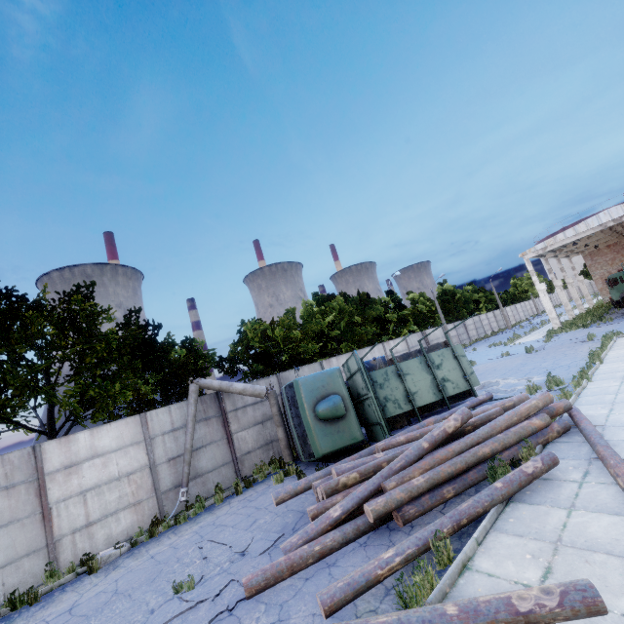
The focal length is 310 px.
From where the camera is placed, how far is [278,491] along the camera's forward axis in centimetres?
784

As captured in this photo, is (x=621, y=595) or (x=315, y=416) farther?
(x=315, y=416)

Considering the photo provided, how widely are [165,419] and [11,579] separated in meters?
5.25

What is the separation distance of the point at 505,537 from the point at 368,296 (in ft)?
82.1

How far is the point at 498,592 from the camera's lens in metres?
4.20

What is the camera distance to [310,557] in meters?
5.86

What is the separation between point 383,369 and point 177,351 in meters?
12.2

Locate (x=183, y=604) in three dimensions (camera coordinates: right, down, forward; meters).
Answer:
(-2.40, 5.47, 5.84)

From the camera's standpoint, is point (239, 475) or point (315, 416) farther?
point (239, 475)

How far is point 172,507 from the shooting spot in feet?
36.1

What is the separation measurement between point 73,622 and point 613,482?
36.1 feet

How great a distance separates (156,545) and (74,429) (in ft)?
244

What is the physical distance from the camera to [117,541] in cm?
986

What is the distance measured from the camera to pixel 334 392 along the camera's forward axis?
11.3 meters

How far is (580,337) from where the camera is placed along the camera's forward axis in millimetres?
22578

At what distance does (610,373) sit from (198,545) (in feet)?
51.0

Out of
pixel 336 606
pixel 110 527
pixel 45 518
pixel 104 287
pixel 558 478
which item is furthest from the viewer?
pixel 104 287

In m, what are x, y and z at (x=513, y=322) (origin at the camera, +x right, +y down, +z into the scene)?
(38.46, 1.96, 59.59)

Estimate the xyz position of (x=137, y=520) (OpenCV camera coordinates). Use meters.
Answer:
(-5.77, 6.90, 10.34)

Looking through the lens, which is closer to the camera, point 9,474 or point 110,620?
point 110,620

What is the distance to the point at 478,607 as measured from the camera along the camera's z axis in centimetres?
372

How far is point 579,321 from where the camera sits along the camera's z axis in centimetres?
3117

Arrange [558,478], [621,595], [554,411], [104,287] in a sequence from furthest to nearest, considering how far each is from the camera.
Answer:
[104,287] > [554,411] > [558,478] > [621,595]
